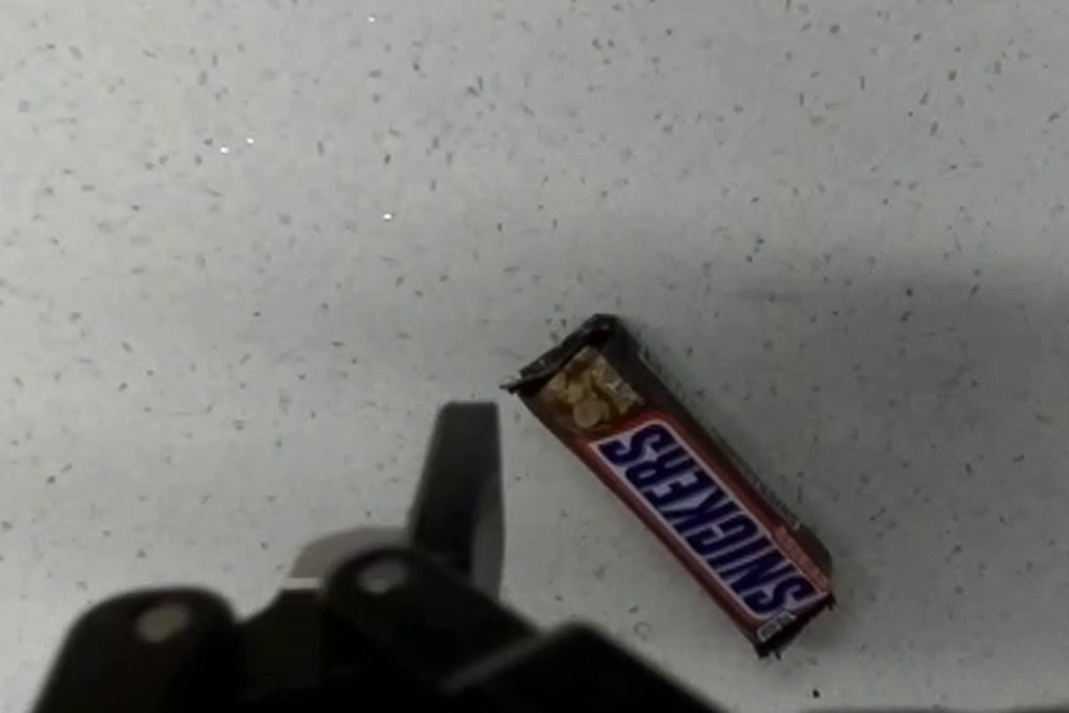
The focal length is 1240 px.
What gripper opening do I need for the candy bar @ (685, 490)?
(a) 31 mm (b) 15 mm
a
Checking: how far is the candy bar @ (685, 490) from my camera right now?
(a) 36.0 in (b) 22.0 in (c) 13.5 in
c
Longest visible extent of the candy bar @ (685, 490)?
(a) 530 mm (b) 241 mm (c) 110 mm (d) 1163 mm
c
